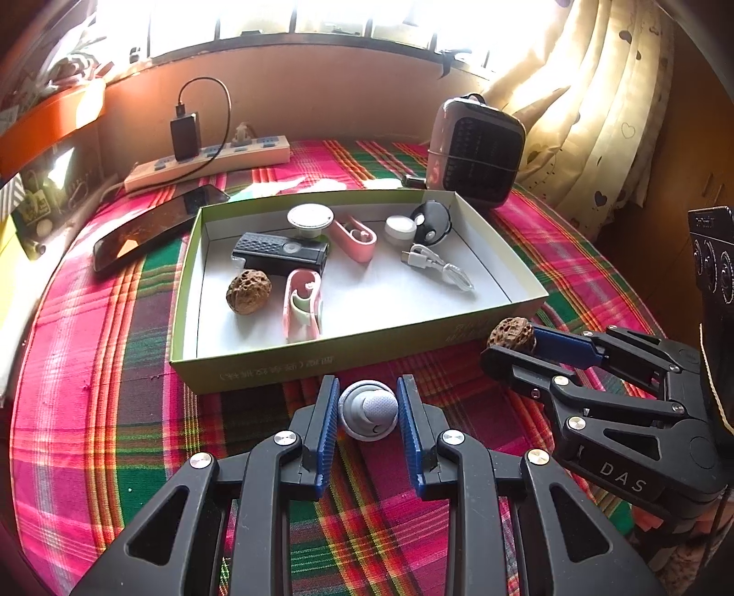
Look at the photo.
Q1. Which has the larger distance to the camera, the point at (147,196) or the point at (164,391)?
A1. the point at (147,196)

Q2. Find the distance between the point at (175,171) and the point at (445,528). Round it. Say it as you would aloud.
A2. forty-six centimetres

Q3. From where this photo was taken, how far away is the point at (445,528)? Round it. Say it as you would aloud.
A3. eleven centimetres

Q4. Seen from the camera, which is farther off, the point at (175,171) or the point at (299,106)?
A4. the point at (299,106)

Q5. distance camera the point at (251,161)
Round it. Say it as you would aloud.
A5. thirty-three centimetres

Q6. Find the depth of the point at (198,362). Round it. Say it as you would aloud.
A6. eleven centimetres

Q7. Say how far the point at (164,391) is from the point at (251,161). Round it. Say it as you would aloud.
A7. thirty-two centimetres

